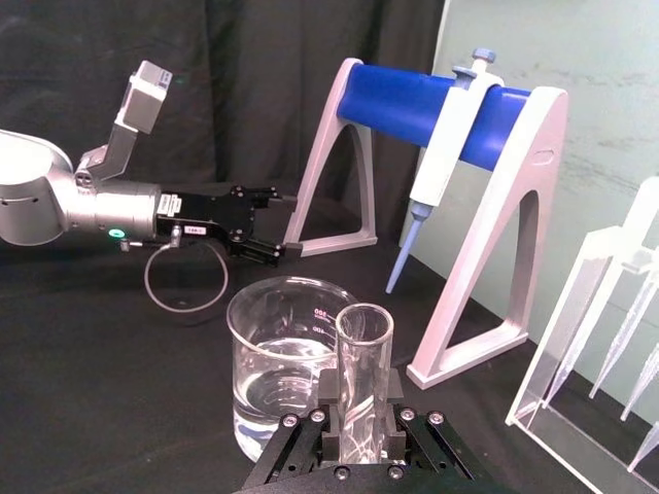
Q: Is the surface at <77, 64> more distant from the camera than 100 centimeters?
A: No
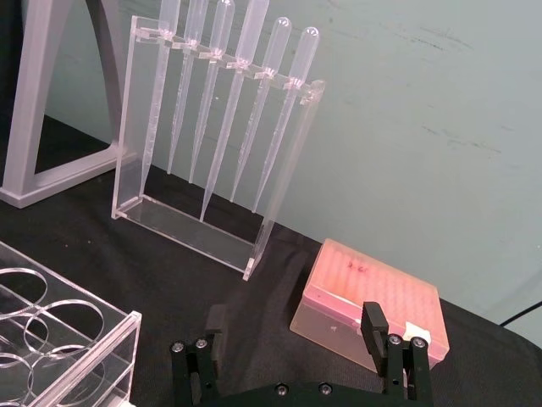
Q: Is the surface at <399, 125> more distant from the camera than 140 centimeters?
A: No
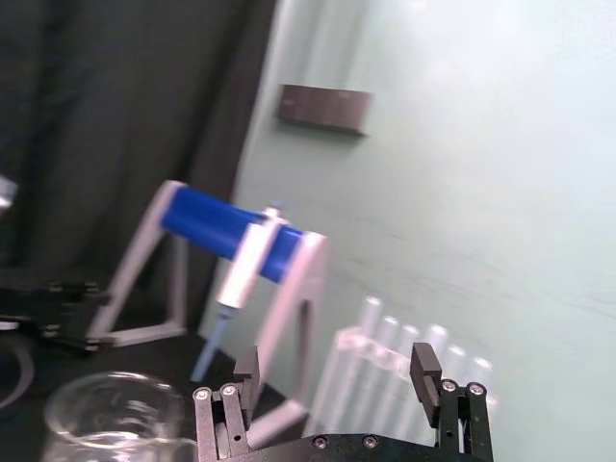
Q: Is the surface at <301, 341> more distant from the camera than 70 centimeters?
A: No
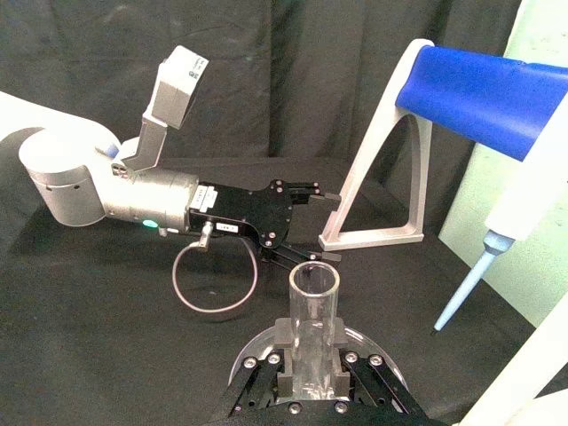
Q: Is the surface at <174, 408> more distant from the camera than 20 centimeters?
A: Yes
